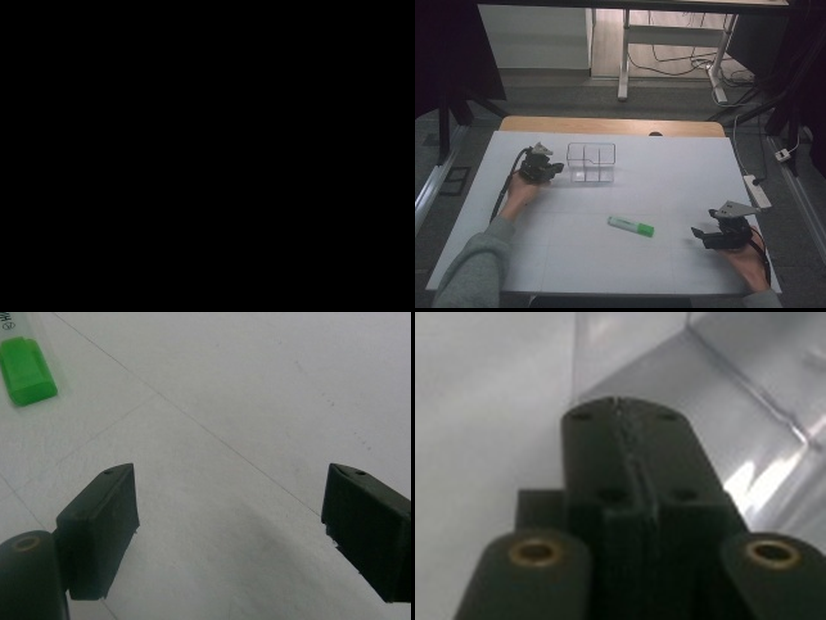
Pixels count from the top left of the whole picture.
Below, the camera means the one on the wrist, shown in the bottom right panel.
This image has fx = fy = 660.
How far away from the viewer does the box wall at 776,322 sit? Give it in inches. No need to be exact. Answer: About 7 in.
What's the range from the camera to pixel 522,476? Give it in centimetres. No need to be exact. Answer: About 15 cm.
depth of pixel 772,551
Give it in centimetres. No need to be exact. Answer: About 8 cm.
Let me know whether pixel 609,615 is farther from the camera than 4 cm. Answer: Yes.
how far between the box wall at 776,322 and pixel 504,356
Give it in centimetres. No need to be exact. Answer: About 7 cm.
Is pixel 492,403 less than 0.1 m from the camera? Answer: No.
